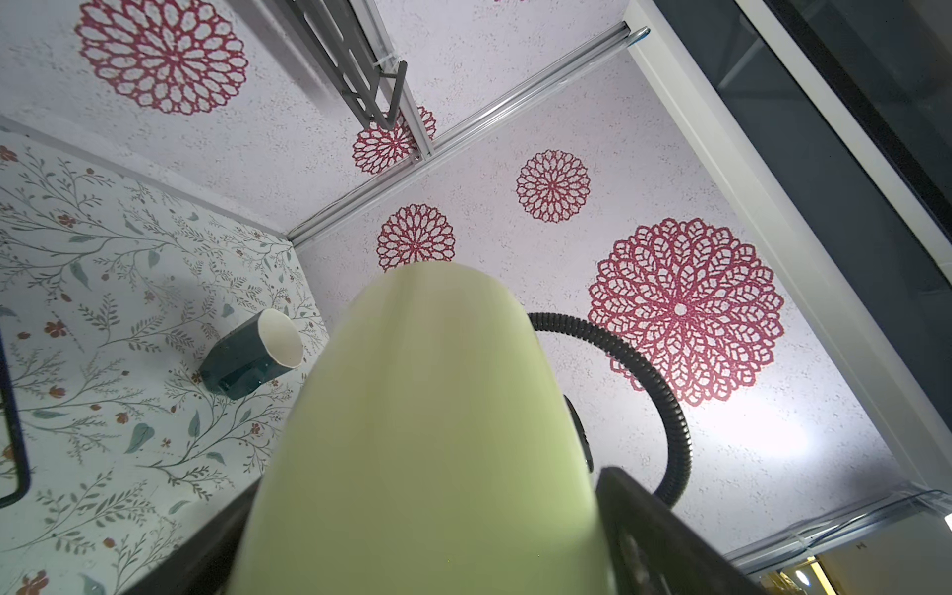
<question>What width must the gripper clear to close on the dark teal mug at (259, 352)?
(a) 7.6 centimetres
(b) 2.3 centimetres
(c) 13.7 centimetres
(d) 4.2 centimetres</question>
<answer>(a) 7.6 centimetres</answer>
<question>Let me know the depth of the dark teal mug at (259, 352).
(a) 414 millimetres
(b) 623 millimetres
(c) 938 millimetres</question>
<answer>(a) 414 millimetres</answer>
